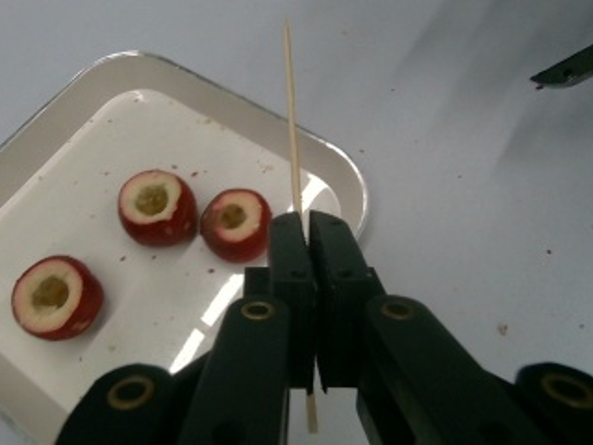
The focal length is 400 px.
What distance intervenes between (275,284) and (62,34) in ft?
0.743

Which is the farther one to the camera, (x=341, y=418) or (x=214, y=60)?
(x=214, y=60)

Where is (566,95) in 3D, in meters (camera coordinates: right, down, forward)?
(0.132, -0.063, 0.209)

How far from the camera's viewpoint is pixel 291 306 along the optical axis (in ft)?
0.250

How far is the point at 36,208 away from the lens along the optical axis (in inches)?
6.74

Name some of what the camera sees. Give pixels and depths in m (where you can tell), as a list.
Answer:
- white tray (147, 67): 0.192 m
- thin wooden skewer (291, 119)

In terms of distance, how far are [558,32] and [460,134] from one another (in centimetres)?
9.0

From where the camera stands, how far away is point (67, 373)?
5.70 inches

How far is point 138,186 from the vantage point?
0.155m

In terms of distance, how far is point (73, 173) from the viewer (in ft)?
0.587

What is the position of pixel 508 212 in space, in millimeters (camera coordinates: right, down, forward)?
(92, -4, 182)

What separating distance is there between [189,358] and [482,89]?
0.616 feet

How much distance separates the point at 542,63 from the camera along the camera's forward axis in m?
0.217

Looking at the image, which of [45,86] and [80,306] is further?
[45,86]

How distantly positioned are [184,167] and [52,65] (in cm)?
10.5

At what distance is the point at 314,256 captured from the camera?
9.2 centimetres

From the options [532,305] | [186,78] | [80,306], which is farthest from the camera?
[186,78]

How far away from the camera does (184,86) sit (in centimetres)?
19.0
